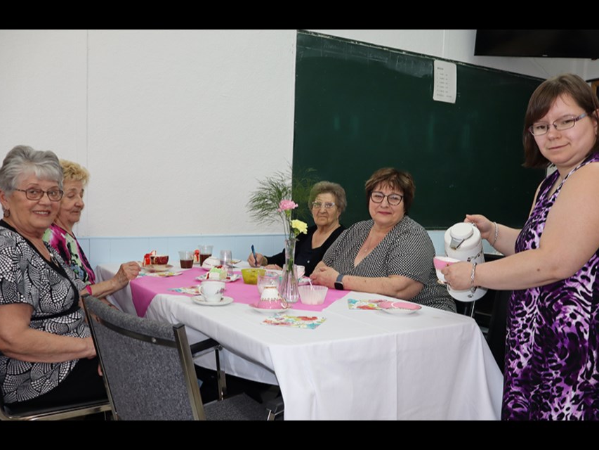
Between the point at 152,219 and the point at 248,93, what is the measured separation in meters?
1.08

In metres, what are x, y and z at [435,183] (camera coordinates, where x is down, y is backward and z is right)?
(-0.37, -4.72, 1.19)

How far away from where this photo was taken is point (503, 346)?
205cm

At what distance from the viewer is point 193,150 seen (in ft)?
11.7

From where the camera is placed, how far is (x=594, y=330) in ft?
4.43

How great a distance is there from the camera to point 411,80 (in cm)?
446

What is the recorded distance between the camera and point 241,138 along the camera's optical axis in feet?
12.3

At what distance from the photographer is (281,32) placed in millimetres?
3845

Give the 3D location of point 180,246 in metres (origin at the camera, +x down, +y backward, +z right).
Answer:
(0.14, -3.56, -0.78)

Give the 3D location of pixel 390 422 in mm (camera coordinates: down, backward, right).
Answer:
(557, -1523, 256)

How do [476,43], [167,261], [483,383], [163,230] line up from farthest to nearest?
[476,43] → [163,230] → [167,261] → [483,383]

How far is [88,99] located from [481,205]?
3499mm

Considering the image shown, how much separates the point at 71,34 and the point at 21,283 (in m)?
1.94

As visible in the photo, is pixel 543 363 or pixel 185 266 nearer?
pixel 543 363

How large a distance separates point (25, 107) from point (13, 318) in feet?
5.71

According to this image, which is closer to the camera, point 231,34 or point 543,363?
point 543,363

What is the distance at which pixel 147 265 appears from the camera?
9.77 ft

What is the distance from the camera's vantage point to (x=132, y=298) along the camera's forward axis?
8.15 ft

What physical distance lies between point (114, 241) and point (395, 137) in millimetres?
2378

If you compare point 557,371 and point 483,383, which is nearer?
point 557,371

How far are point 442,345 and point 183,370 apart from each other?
811mm

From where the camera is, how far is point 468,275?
1471mm

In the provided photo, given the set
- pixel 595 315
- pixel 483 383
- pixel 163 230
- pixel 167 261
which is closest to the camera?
pixel 595 315
